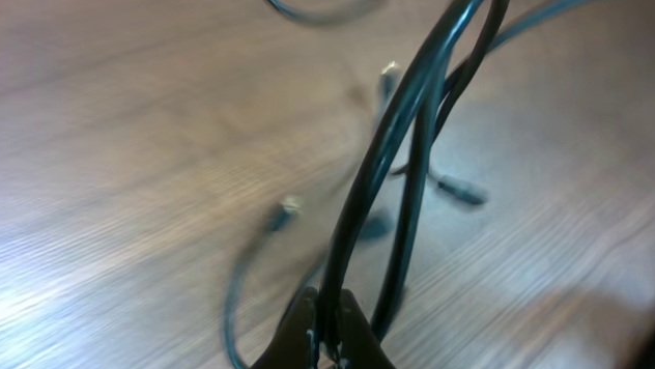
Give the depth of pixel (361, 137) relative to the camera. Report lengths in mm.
About 320 millimetres from the camera.

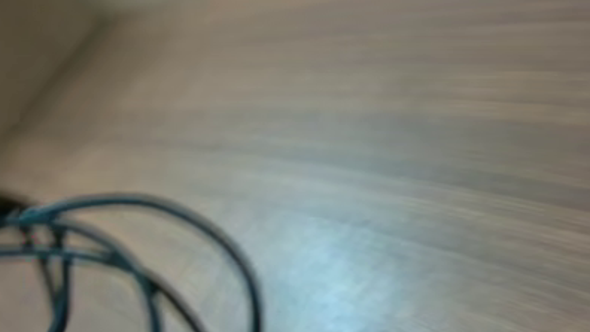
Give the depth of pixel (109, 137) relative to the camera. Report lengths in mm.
About 586 millimetres from the camera.

